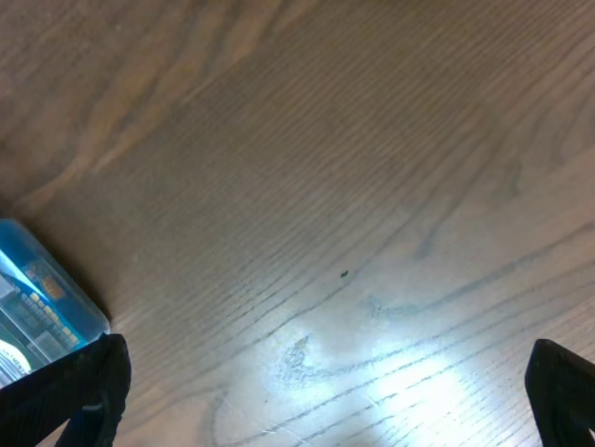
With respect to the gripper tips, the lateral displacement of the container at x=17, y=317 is 189 millimeters left.
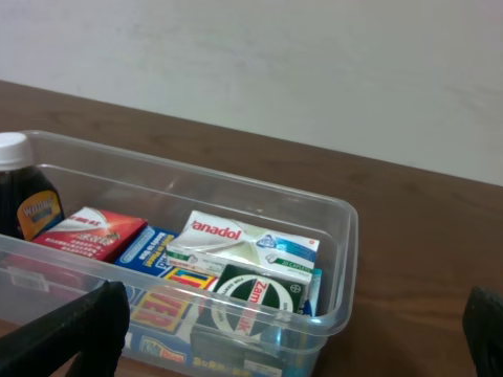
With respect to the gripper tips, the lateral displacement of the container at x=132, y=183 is 158 millimeters left.
